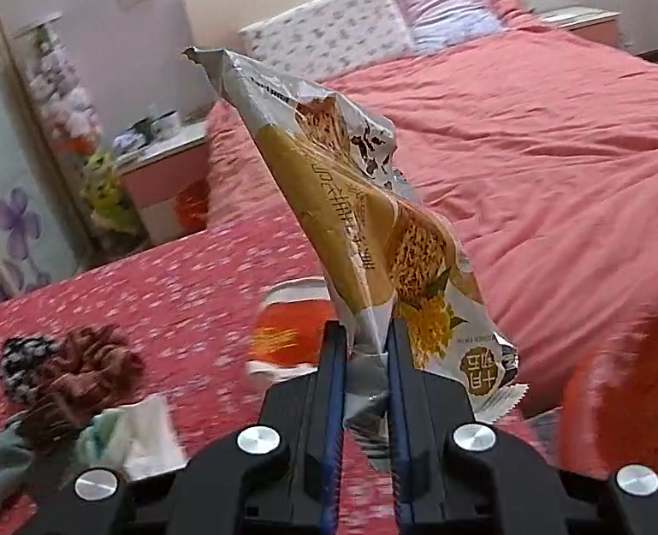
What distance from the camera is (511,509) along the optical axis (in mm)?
64

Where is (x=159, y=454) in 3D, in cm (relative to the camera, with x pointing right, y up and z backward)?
(-10.1, -11.3, -29.0)

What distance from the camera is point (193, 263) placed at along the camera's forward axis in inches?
20.78

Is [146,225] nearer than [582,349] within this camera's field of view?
No

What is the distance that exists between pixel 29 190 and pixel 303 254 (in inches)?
79.08

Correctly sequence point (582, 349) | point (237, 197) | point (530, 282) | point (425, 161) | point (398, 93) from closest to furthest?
1. point (582, 349)
2. point (530, 282)
3. point (425, 161)
4. point (237, 197)
5. point (398, 93)

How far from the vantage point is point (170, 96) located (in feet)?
7.376

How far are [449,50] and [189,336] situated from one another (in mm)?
1872

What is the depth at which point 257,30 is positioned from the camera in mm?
1998

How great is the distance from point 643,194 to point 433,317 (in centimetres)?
84.1

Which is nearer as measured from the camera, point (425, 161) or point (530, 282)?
point (530, 282)

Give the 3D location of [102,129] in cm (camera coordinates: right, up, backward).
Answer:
(-103.0, 59.2, -216.5)

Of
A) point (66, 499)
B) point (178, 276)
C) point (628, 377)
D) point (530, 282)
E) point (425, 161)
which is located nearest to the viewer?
point (66, 499)

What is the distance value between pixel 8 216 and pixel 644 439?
6.856 feet

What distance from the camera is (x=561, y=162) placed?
3.291 ft

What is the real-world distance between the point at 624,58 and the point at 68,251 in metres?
2.395

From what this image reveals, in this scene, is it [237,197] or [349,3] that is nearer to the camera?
[237,197]

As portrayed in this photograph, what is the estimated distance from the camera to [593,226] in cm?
77.1

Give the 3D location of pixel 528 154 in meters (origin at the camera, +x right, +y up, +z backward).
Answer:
(0.436, 0.242, -1.079)

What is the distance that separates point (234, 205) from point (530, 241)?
79.3cm

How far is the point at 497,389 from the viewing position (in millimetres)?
148

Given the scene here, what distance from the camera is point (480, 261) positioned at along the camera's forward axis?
2.621 feet

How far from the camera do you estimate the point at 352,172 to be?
12.9 centimetres
